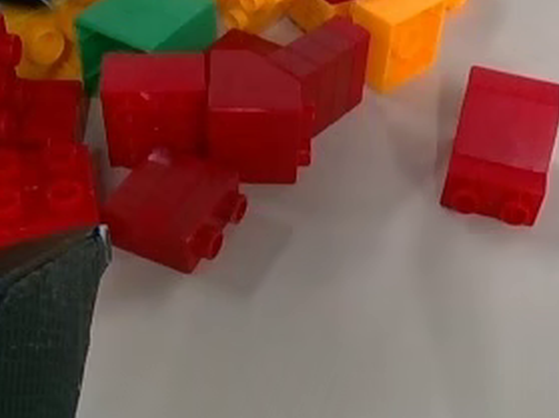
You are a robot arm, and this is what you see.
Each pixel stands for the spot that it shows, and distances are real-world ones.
Question: Kindly provide the distance between the point at (25, 393) and the point at (497, 291).
Answer: 169 millimeters

Question: From the camera, how far is the point at (447, 267)?
Answer: 228 millimeters

Question: Which of the two, the point at (257, 181) or the point at (25, 393), is further from the camera?
Answer: the point at (257, 181)

Question: Depth reading at the point at (497, 291)?
Answer: 222 millimeters

